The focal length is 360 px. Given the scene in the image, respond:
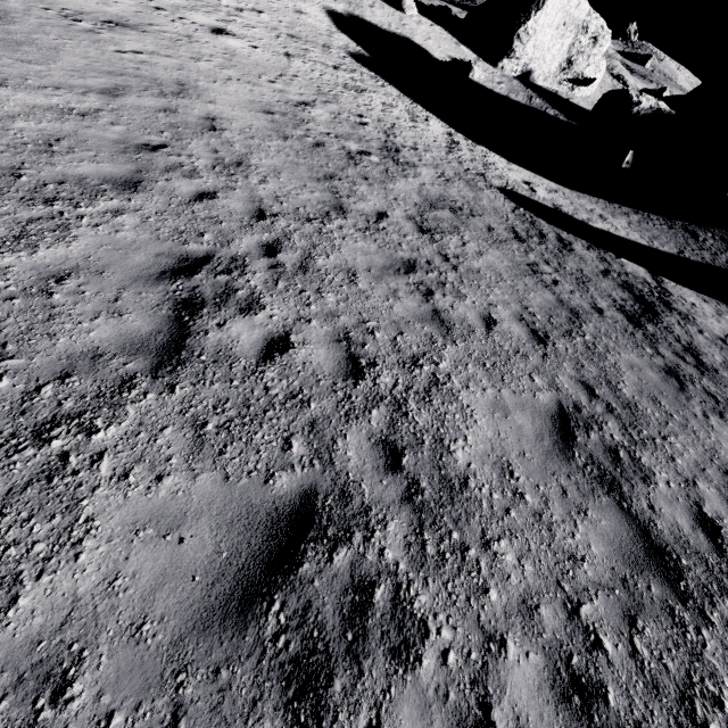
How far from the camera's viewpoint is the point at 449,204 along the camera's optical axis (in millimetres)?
11688

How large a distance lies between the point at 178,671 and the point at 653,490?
550 centimetres

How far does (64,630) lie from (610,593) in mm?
4469

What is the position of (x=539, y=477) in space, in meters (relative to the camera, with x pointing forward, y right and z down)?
(4.33, 2.09, 1.35)

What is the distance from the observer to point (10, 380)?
3348 mm

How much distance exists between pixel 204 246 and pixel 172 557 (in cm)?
459

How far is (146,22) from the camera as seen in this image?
12547 mm

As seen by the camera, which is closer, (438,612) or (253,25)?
(438,612)

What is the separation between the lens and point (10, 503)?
8.84ft

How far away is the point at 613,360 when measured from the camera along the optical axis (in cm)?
712

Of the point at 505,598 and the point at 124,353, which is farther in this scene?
the point at 124,353

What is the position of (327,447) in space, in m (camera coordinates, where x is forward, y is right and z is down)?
(3.79, -0.39, 0.87)

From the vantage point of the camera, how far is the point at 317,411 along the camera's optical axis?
4102 millimetres

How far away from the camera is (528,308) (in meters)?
7.78

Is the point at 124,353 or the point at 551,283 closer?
the point at 124,353

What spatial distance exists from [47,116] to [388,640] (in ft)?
33.1

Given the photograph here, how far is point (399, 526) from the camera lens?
11.1 ft

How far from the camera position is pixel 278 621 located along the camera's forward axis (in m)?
2.64

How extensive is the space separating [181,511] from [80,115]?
8.70 meters

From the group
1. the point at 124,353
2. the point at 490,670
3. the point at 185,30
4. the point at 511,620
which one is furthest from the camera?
the point at 185,30

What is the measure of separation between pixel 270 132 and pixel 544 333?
9.18m

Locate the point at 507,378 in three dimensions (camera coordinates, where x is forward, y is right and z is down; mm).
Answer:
(5641, 2230, 220)

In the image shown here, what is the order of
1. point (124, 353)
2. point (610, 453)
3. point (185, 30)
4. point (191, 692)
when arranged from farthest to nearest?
1. point (185, 30)
2. point (610, 453)
3. point (124, 353)
4. point (191, 692)
